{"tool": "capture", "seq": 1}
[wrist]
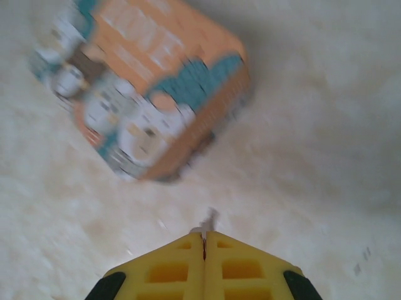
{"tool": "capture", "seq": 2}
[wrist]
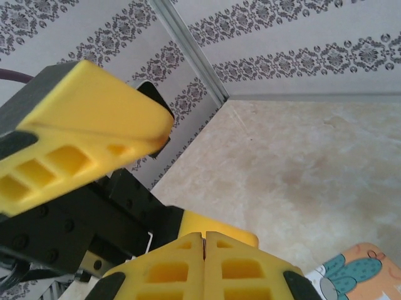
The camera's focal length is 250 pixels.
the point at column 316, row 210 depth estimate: 14.9 inches
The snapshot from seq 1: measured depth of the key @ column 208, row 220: 8.7 inches
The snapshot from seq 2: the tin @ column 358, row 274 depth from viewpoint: 9.3 inches
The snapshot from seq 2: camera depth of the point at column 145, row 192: 7.0 inches
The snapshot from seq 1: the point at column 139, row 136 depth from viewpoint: 6.9 inches
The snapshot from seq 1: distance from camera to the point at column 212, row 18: 10.3 inches
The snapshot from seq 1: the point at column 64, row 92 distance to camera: 8.1 inches
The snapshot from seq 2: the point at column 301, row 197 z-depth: 16.1 inches
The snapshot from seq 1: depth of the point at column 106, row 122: 7.4 inches
